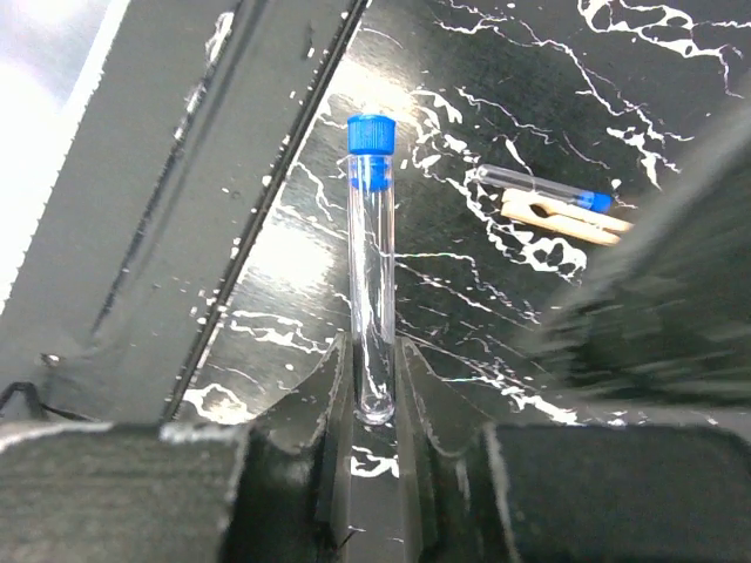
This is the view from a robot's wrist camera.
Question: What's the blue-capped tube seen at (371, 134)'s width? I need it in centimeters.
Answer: Probably around 1.2 centimeters.

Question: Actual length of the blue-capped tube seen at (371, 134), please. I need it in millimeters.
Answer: Roughly 83 millimeters at its longest.

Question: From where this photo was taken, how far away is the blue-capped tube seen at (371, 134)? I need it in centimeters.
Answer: It's about 11.7 centimeters away.

